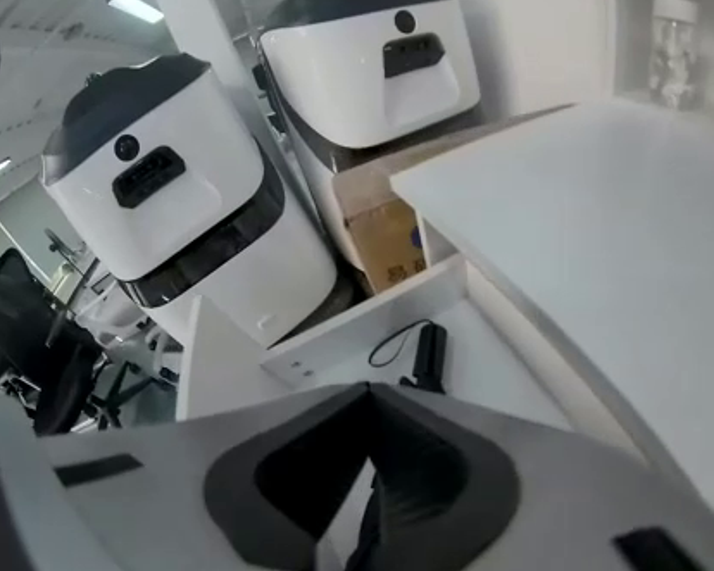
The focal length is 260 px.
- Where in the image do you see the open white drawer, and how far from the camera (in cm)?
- column 357, row 328, 31.9 cm
